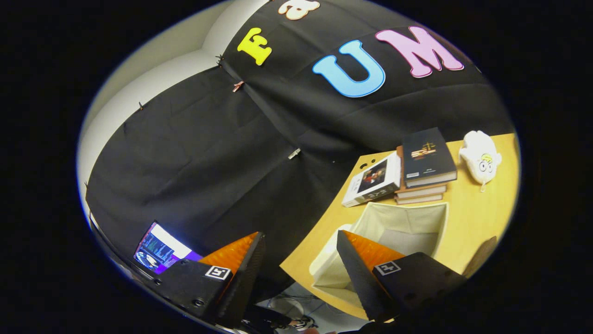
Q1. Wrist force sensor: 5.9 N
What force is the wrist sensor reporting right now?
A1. The wrist sensor is reporting a force of 5.9 N.

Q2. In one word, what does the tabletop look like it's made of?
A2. Wood

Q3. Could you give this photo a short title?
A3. Gripper over a tabletop bin

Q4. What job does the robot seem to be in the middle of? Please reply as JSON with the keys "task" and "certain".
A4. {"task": "reaching toward an open bin on a table with empty jaws", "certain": false}

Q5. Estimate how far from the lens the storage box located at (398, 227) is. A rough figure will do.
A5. Around 30 centimetres.

